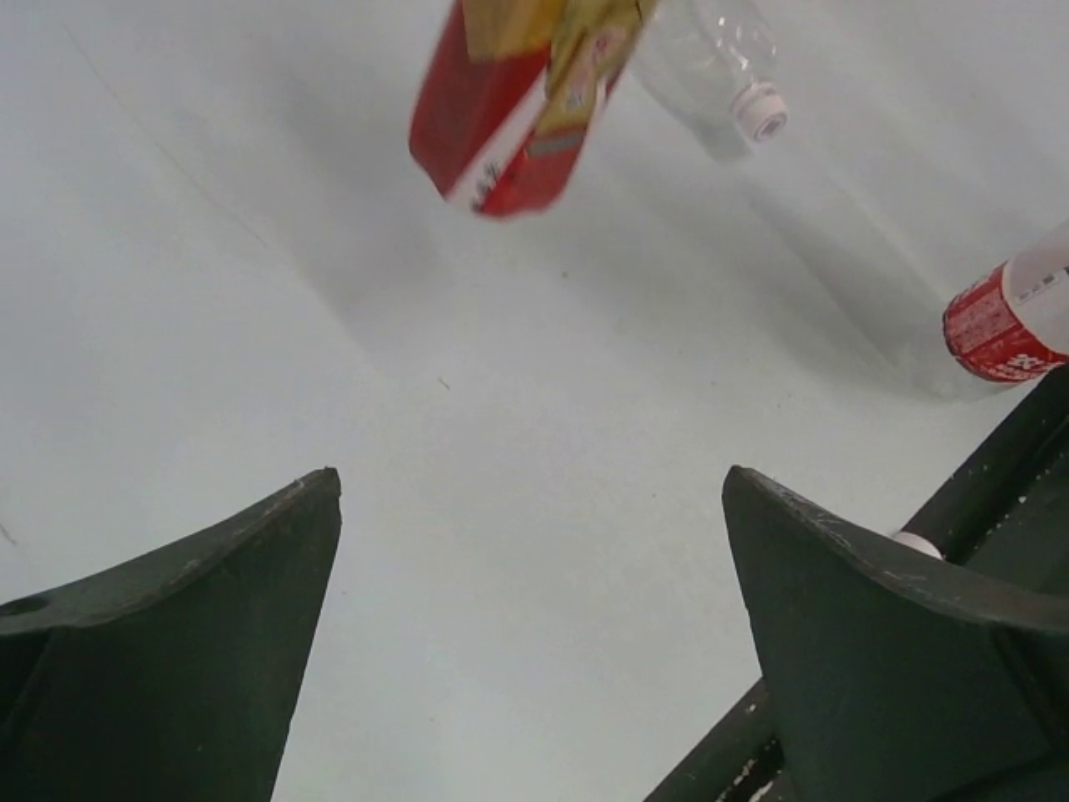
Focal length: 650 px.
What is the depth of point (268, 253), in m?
0.40
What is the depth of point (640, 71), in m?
0.47
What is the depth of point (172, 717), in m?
0.08
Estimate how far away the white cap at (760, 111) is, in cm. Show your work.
True span ≈ 3.6 cm
Edges: (745, 89), (776, 134)
Span in the image = √((776 - 745)² + (134 - 89)²) = 55 px
Distance from the camera = focal length × true span / span in the image = 650 × 3.6 / 55 = 42.5 cm
